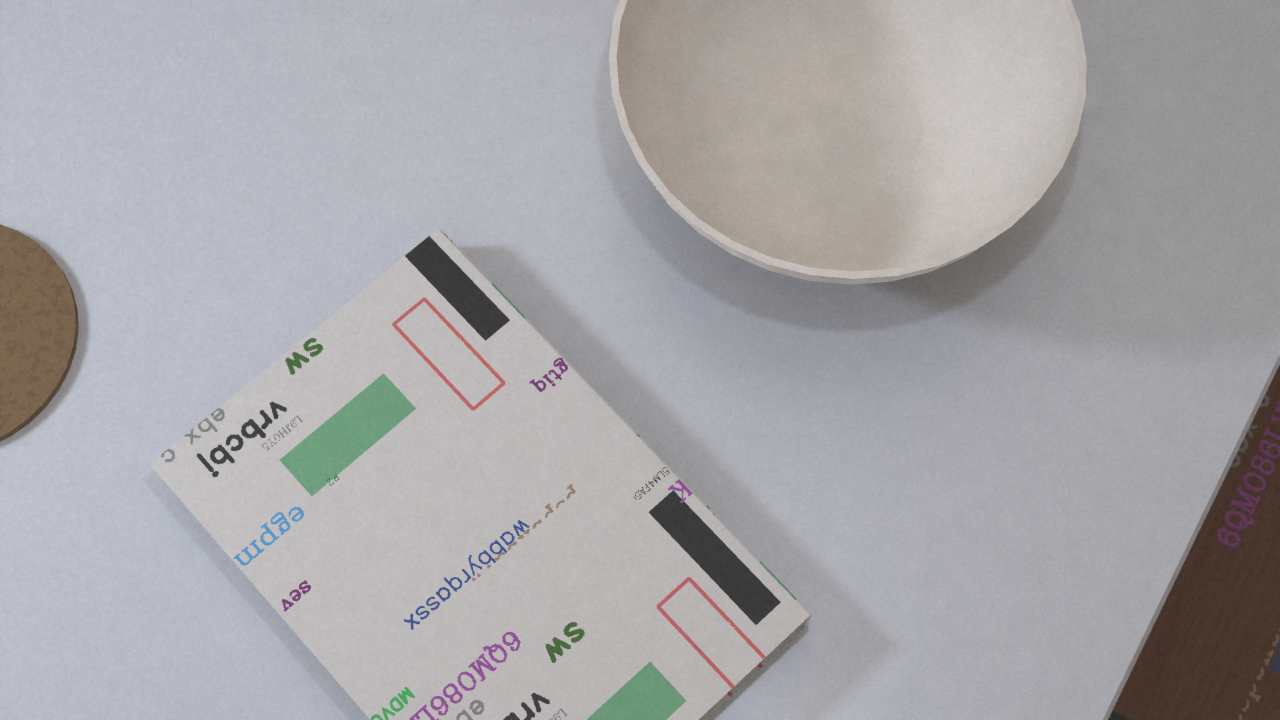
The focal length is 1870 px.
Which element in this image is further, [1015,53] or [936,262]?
[1015,53]

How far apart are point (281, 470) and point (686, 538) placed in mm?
158

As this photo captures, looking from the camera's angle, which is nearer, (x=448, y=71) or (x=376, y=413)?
(x=376, y=413)

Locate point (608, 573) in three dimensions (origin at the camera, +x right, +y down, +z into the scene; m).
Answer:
(-0.012, 0.080, 0.702)

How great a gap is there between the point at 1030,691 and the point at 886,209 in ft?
0.665

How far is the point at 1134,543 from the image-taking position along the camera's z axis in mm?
725

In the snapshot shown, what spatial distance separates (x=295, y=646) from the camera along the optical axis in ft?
2.338

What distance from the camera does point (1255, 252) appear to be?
2.513ft

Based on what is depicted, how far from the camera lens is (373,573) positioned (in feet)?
2.306

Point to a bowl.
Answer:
(849, 123)

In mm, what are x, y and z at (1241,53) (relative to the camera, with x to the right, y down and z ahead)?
(257, -131, 798)

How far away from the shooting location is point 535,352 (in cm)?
73.3

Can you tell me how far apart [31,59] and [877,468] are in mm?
399

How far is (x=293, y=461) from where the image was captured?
2.355 ft

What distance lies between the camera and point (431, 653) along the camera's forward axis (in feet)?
2.271

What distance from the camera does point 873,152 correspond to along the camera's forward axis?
2.553 feet

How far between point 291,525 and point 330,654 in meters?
0.052

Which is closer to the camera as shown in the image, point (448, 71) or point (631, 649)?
point (631, 649)
